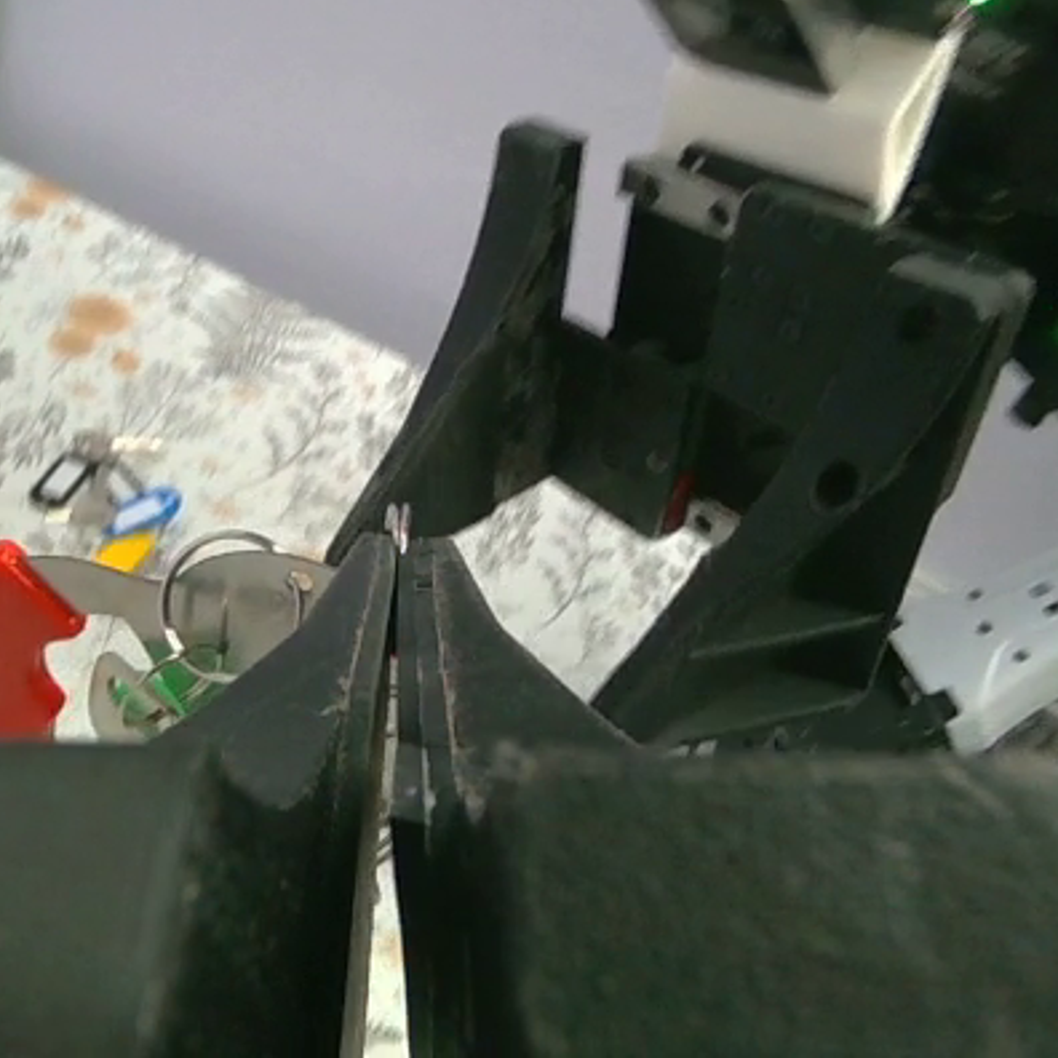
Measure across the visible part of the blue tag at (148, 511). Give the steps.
True size ≈ 4.8 cm
Edge pixels: (106, 533), (180, 496)
Apparent size = sqrt((180 - 106)^2 + (533 - 496)^2) = 83 px
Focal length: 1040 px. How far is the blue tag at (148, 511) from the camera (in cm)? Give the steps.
Depth = focal length * true size / apparent size = 1040 * 4.8 / 83 = 60.1 cm
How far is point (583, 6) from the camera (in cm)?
68.6
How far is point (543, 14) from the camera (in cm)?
69.8
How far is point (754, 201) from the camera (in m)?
0.217
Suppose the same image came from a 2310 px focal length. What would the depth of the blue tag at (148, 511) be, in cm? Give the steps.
Depth = focal length * true size / apparent size = 2310 * 4.8 / 83 = 133.6 cm
